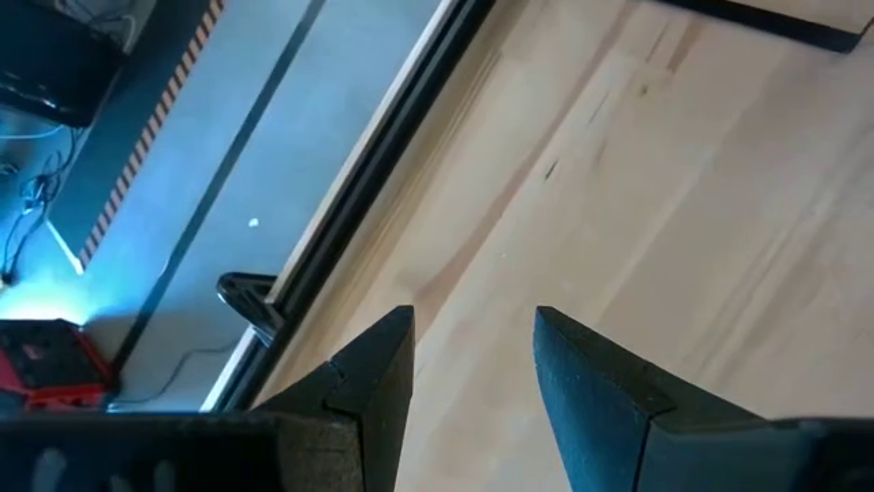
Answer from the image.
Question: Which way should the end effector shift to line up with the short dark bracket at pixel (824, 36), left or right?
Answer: right

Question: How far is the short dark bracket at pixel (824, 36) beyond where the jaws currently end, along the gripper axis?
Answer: 16.4 cm

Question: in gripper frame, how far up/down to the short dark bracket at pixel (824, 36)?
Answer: up: 8.3 cm

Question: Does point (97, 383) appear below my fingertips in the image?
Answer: yes

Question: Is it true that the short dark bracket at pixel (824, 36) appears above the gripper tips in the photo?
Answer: yes

